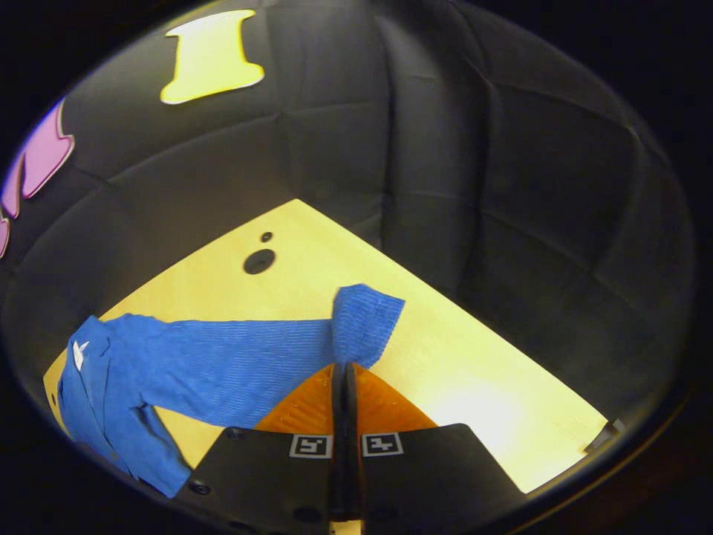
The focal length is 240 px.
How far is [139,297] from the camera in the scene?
294mm

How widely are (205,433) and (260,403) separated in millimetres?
75

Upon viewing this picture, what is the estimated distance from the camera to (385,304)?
24.4 centimetres

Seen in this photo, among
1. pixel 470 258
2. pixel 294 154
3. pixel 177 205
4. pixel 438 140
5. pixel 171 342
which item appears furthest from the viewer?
pixel 470 258

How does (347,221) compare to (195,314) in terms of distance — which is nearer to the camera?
(195,314)

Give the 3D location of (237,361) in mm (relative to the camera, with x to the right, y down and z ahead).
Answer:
(-127, 115, 215)

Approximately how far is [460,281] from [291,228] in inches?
22.52

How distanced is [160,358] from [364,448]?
298 mm

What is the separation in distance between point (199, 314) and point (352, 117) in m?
0.525

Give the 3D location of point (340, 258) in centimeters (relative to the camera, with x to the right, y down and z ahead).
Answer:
(-2.2, -1.3, 32.9)

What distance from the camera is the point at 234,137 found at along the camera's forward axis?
30.6 centimetres

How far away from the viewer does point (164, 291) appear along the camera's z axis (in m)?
0.298

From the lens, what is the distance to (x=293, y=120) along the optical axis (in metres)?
0.355

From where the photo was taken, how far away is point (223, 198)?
0.371 metres

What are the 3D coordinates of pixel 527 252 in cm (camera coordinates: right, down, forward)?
(42.5, -4.5, 47.8)

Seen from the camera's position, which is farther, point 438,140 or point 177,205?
point 438,140

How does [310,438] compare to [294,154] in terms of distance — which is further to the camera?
[294,154]

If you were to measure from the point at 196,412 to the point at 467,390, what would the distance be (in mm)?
268

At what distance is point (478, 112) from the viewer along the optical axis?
0.365 metres

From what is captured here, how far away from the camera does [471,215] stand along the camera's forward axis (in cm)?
56.0

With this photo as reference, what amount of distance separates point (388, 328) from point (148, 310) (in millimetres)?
367

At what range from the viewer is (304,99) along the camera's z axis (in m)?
0.335

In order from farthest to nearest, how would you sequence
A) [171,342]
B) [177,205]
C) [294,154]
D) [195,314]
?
[294,154] → [177,205] → [195,314] → [171,342]
